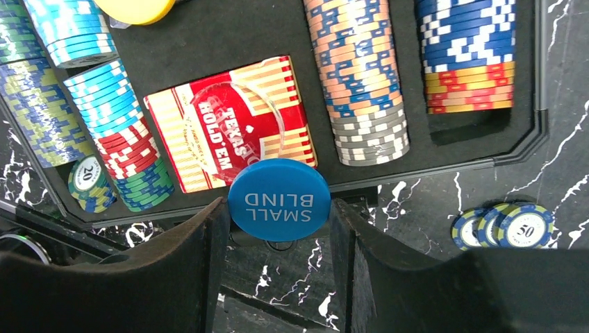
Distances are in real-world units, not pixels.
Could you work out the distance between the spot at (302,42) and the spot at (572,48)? 6.5 inches.
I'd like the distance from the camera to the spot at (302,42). 6.2 inches.
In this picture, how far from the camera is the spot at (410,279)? 2.0 inches.
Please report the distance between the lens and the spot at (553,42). 7.1 inches.
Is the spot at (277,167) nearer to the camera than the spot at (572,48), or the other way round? The spot at (277,167).
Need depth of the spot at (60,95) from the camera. 7.7 inches.
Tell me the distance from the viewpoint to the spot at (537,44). 5.5 inches.
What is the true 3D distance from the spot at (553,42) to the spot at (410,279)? 8.3 inches.
